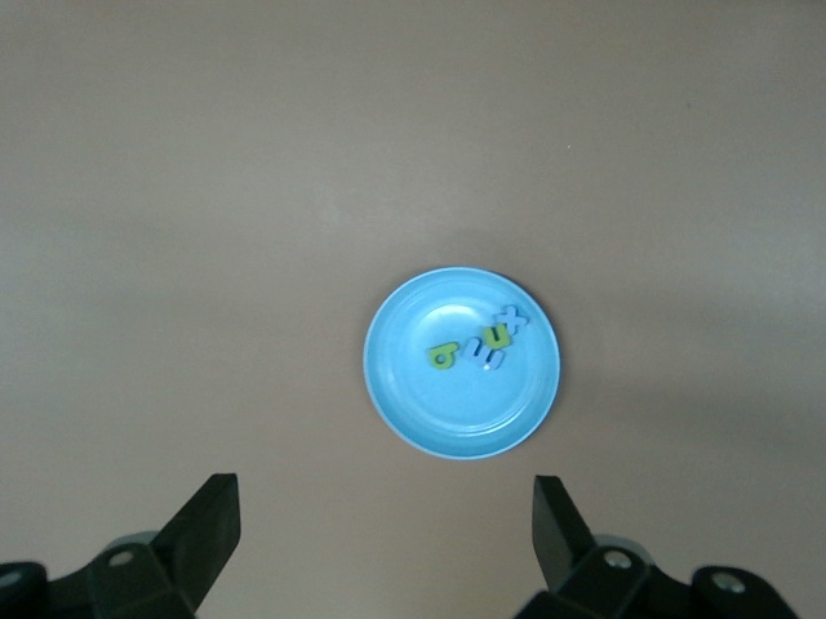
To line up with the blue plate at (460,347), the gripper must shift right.
